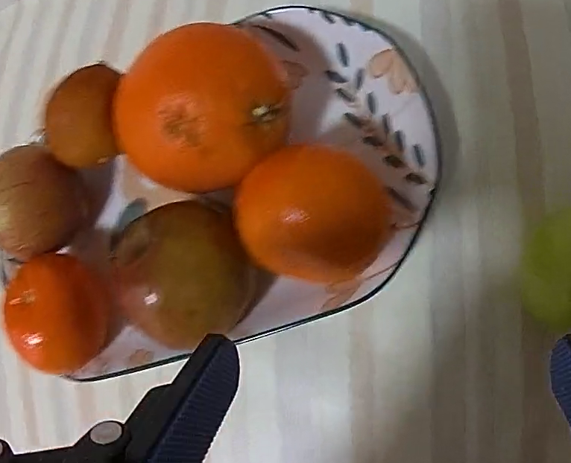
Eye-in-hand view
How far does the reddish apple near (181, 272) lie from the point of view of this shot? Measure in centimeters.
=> 17.8 cm.
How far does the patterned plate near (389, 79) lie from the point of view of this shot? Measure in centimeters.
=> 20.5 cm.
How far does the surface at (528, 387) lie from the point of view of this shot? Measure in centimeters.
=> 18.9 cm.
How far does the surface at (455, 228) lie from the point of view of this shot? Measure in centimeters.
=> 20.9 cm.
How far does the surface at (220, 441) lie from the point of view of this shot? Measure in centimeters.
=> 23.4 cm.
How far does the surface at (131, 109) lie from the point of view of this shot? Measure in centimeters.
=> 18.1 cm.
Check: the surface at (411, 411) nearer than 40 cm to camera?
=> Yes.
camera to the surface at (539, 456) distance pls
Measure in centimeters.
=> 18.2 cm.
